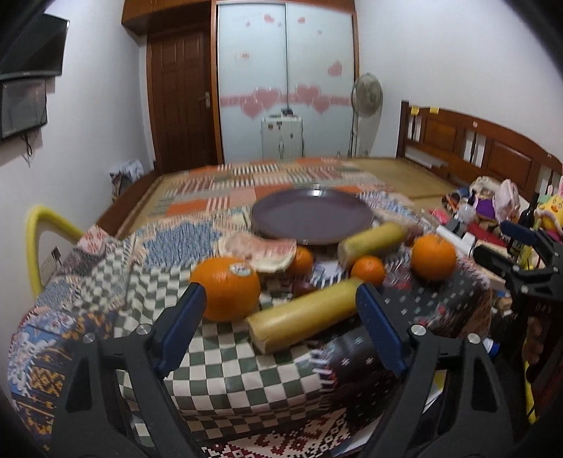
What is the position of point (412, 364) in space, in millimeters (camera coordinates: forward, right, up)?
(50, 42, -44)

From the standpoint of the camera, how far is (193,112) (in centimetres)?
225.6

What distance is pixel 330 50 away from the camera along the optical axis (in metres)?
1.690

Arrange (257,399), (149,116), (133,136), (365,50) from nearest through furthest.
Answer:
(257,399) < (365,50) < (133,136) < (149,116)

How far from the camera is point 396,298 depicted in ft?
0.656

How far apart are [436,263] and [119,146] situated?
2387 millimetres

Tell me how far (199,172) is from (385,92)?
5.864 feet

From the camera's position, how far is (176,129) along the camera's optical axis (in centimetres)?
231.3

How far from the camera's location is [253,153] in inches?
84.53

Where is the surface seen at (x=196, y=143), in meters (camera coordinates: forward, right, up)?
(2.463, -1.101, 1.066)

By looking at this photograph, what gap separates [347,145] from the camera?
2.286 m

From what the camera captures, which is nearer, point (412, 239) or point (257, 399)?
point (257, 399)

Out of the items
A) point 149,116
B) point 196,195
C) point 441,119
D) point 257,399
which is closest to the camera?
point 257,399

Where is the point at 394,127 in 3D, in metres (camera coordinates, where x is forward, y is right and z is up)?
(1.611, 1.013, 0.899)

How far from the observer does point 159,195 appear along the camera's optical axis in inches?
38.79

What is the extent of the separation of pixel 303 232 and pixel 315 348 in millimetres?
174

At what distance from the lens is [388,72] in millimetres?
1432

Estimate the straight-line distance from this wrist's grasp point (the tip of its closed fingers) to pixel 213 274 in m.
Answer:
0.069

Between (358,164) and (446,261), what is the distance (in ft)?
4.189

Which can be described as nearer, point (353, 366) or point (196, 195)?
point (353, 366)

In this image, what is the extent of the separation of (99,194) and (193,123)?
1.534m

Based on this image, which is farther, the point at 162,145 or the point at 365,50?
the point at 162,145

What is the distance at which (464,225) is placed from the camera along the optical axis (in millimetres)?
536

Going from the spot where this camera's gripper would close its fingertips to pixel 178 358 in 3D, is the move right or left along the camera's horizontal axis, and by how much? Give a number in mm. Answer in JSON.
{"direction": "left", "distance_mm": 41}

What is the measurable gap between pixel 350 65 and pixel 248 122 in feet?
4.336

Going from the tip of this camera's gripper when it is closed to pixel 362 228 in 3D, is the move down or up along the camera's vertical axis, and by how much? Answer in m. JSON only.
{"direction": "up", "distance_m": 0.034}

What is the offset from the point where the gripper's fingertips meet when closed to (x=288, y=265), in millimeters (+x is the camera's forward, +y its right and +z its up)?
(88, 6, -4)
